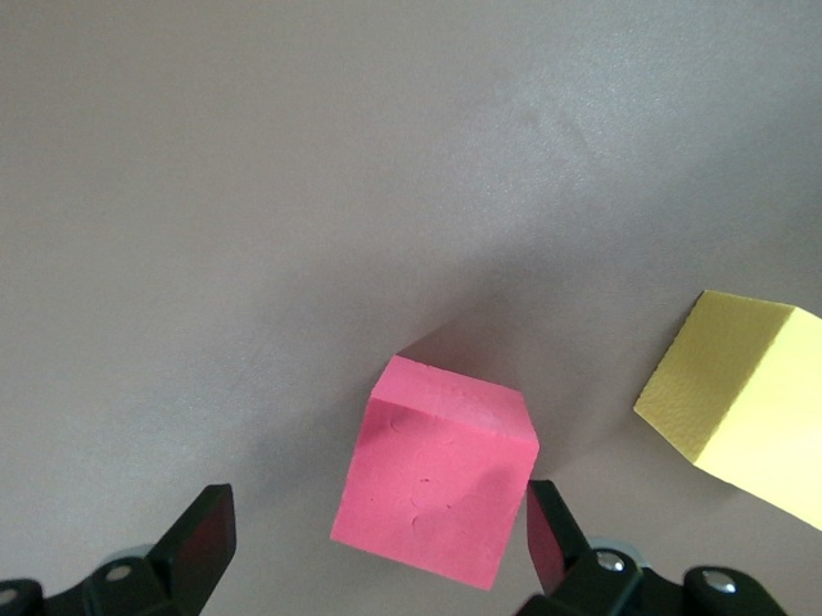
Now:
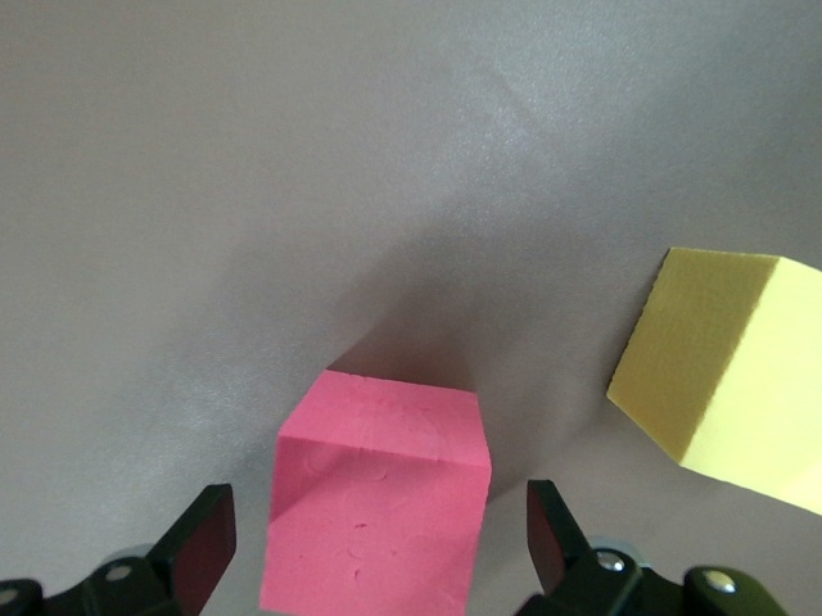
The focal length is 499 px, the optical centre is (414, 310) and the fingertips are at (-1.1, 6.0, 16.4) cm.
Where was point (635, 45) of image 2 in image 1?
[695, 118]
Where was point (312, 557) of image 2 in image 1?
[381, 501]
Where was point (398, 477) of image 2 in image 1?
[462, 444]
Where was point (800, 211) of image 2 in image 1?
[820, 273]
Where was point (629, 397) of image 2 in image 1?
[654, 410]
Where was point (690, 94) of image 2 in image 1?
[737, 163]
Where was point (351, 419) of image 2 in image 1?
[424, 394]
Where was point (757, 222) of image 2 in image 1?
[782, 278]
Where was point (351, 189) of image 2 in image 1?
[439, 207]
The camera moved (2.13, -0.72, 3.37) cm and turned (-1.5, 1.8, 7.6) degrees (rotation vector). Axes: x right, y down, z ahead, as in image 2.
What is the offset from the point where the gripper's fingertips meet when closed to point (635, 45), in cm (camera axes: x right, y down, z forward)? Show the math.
Same point in image 1: (695, 118)
Lens distortion: small
Corrected for the turn = (695, 118) rotated by (1.5, -1.8, -7.6) degrees = (649, 72)
Disparity in y = 72 - 45 = 27 px
Pixels from centre = 72 - 310 = -238 px
Depth = (focal length · move down - pixels from centre · move ahead) / disparity = (499 · (-0.72) - (-238) · 3.37) / 27 = (-359.28 - (-802.06)) / 27 = 442.78 / 27 = 16.4 cm
Right of the camera ≈ 7.4 cm
Down from the camera ≈ -8.8 cm
From the fingertips = (right, down, depth) - fingertips = (7.4, -8.8, 16.4) - (-1.1, 6.0, 16.4) = (8.5, -14.8, 0.0) cm
Between the fingers? no
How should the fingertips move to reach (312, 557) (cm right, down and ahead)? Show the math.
Same point in image 1: (381, 501)
Lens distortion: small
Corrected for the turn = (381, 501) rotated by (1.5, -1.8, -7.6) degrees = (390, 490)
Disparity in x = 390 - 312 = 78 px
Pixels from centre = 390 - 414 = -24 px
Depth = (focal length · move right - pixels from centre · move ahead) / disparity = (499 · 2.13 - (-24) · 3.37) / 78 = (1062.87 - (-80.88)) / 78 = 1143.75 / 78 = 14.7 cm
Right of the camera = (x - centre x) · depth / focal length = (312 - 414) · 14.7 / 499 = -3.0 cm
Down from the camera = (y - centre y) · depth / focal length = (557 - 310) · 14.7 / 499 = 7.3 cm
From the fingertips = (right, down, depth) - fingertips = (-3.0, 7.3, 14.7) - (-1.1, 6.0, 16.4) = (-1.9, 1.3, -1.7) cm
Between the fingers? maybe
